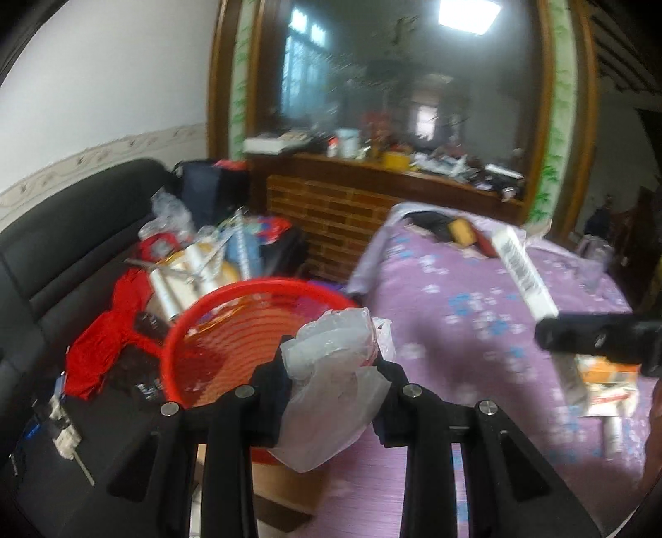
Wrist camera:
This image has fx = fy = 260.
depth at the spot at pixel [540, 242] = 63 centimeters.
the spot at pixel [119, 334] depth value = 57 centimeters.
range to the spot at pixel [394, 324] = 31 centimeters.
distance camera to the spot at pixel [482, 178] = 80 centimeters.
